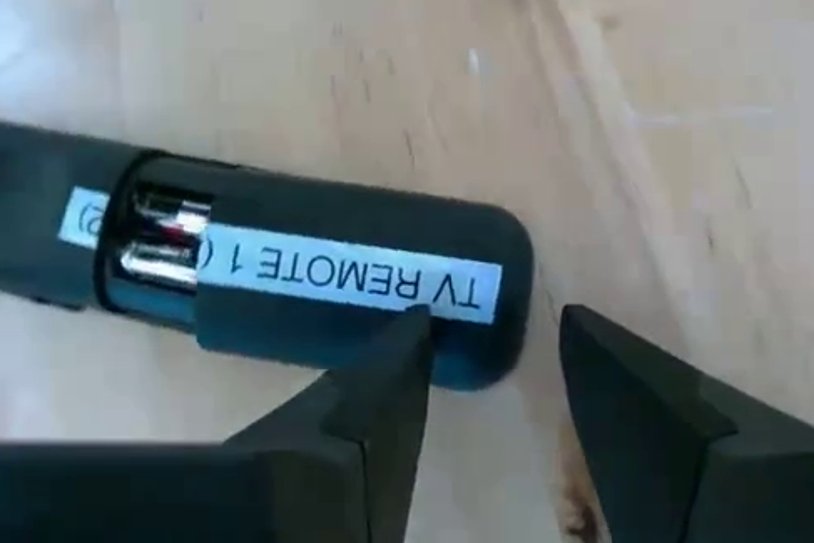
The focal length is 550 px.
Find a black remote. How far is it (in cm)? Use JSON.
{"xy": [234, 276], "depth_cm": 10.9}
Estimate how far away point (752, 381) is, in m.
0.108
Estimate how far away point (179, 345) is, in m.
0.135
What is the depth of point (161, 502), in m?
0.035
